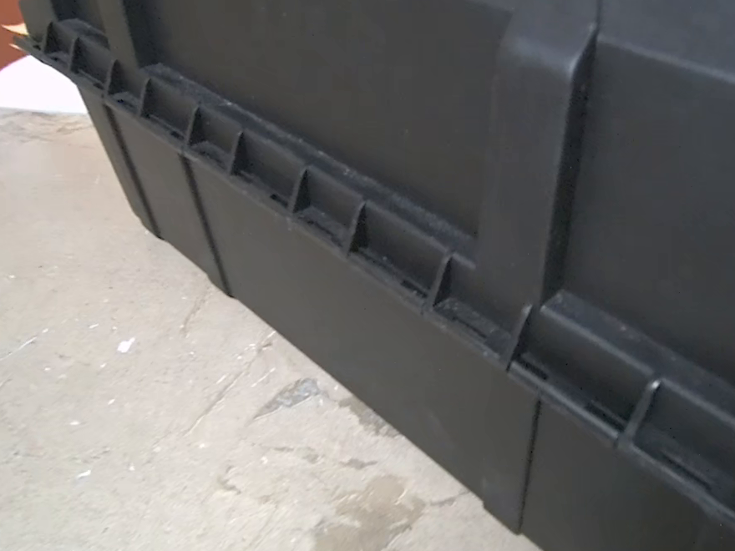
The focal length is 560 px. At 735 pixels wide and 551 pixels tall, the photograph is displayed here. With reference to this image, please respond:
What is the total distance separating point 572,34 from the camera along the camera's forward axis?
9.5 cm

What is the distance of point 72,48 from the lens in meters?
0.28

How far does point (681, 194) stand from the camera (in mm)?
90

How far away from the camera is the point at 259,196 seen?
0.19 metres

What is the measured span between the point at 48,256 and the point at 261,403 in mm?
168

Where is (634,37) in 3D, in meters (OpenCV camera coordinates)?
(0.045, -0.038, 0.089)

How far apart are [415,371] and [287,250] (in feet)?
0.22

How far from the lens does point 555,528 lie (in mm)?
172

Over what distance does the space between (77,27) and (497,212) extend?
22.9 cm

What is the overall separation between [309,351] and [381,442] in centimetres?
5.5

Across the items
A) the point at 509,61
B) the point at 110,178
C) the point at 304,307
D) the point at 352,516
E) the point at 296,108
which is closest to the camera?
the point at 509,61

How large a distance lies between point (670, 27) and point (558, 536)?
5.82 inches

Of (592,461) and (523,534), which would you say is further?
(523,534)

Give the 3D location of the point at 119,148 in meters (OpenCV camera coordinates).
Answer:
(-0.116, -0.058, 0.322)

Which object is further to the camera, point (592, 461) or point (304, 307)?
point (304, 307)

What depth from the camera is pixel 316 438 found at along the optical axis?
245 millimetres

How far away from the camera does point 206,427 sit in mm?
256

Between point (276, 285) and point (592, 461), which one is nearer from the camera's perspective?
point (592, 461)

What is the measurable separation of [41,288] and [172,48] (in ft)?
0.55

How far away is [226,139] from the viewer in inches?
8.22

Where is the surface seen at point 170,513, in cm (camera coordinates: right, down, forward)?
(-6.8, 8.1, 22.7)

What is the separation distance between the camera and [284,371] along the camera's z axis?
276 mm

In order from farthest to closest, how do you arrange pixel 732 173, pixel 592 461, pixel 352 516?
1. pixel 352 516
2. pixel 592 461
3. pixel 732 173
